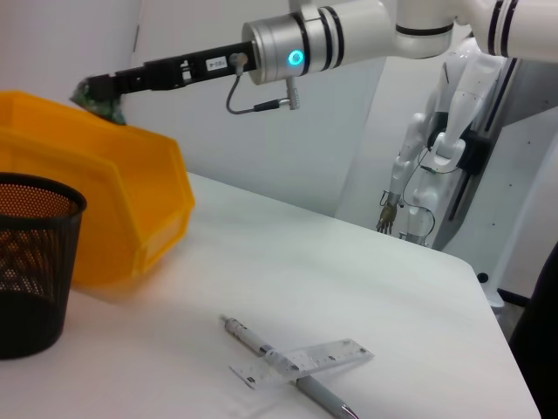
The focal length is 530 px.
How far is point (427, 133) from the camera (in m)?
2.17
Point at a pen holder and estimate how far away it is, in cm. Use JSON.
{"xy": [30, 271], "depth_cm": 34.3}
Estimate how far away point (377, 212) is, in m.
2.72
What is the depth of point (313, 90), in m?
0.85
